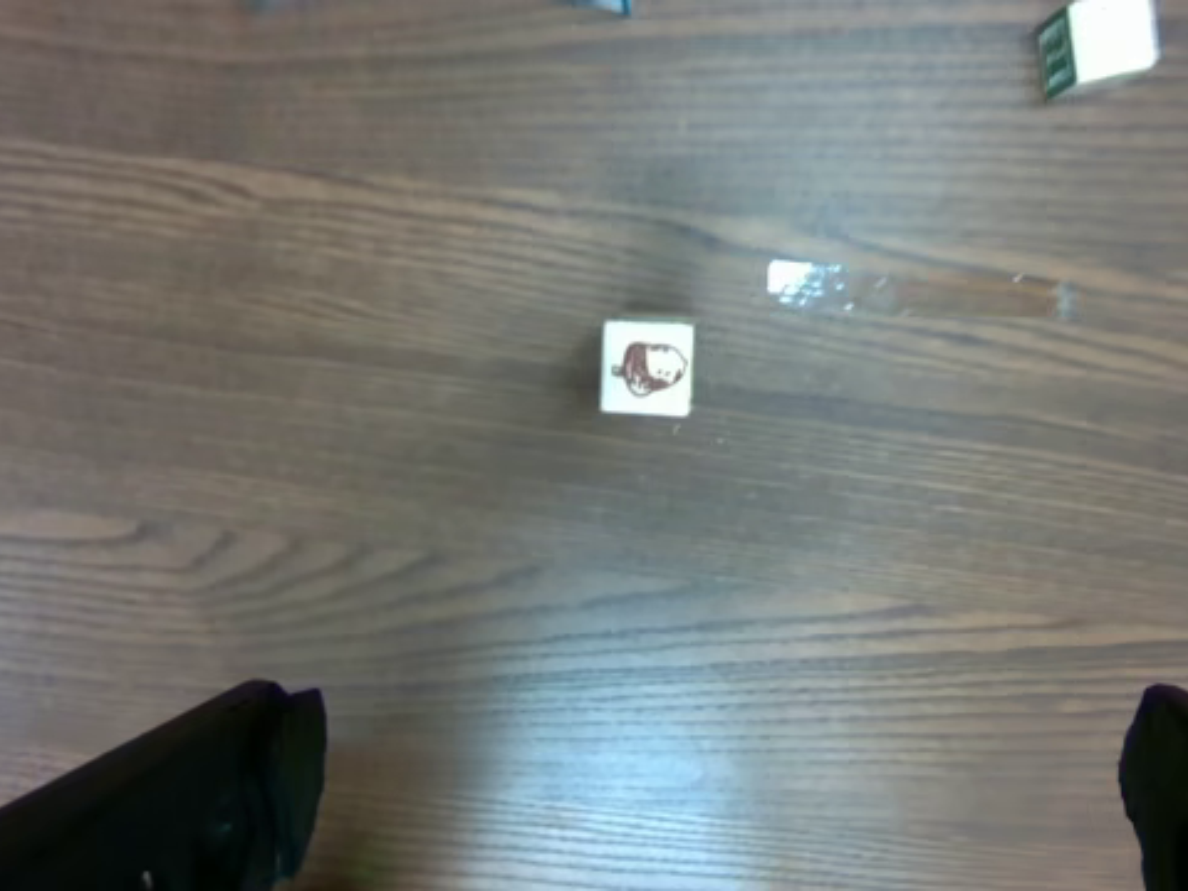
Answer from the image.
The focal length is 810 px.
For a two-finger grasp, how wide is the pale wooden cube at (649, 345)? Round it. Probably around 0.03 m.
